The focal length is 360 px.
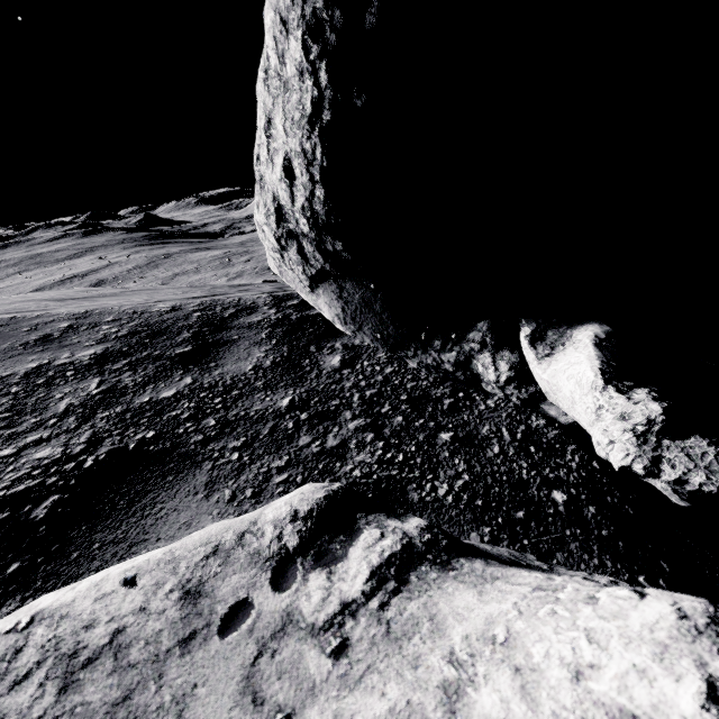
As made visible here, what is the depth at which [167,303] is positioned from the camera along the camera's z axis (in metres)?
3.79

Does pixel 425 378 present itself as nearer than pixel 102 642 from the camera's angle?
No

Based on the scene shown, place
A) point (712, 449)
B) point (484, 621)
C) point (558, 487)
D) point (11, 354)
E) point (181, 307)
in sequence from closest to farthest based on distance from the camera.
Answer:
point (484, 621), point (712, 449), point (558, 487), point (11, 354), point (181, 307)

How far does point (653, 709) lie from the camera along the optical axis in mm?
396

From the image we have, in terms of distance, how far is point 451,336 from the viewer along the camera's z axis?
1920 mm

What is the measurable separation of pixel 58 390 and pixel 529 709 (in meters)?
2.72

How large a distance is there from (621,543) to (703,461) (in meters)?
0.49

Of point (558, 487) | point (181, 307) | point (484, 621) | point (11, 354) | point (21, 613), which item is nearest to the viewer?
point (484, 621)

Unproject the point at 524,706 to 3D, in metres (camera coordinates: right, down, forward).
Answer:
(0.21, 0.44, 0.46)

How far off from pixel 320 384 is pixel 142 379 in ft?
3.84

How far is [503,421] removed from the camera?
1813 millimetres

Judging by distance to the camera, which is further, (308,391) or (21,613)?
(308,391)

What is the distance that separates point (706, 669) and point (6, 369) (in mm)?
3527

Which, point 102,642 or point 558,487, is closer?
point 102,642

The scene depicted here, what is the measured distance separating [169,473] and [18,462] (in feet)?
2.41

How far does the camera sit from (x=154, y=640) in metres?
0.70

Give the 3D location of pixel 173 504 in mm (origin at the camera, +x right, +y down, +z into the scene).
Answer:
(-716, 560, 1384)

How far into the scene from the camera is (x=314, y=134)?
1.52 m

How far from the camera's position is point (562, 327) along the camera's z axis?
5.24 ft

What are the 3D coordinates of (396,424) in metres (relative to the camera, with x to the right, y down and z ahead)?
(0.18, 0.33, 1.82)

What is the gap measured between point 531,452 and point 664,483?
2.26ft

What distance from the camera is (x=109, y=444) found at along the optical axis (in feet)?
5.66

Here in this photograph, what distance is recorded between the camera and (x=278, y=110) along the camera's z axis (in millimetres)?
1641
